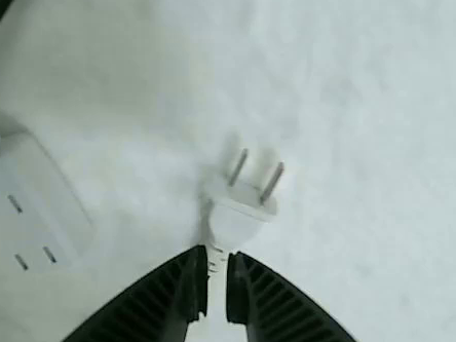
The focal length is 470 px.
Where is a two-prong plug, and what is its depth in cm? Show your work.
Pixel: (243, 207)
Edges: (220, 176), (264, 223)
Apparent size = sqrt((264 - 220)^2 + (223 - 176)^2) = 64 px
Physical size: about 2.4 cm
Depth = focal length * physical size / apparent size = 470 * 2.4 / 64 = 17.6 cm
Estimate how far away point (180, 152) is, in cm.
16.4
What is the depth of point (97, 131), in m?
0.16
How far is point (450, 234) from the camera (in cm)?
17.6
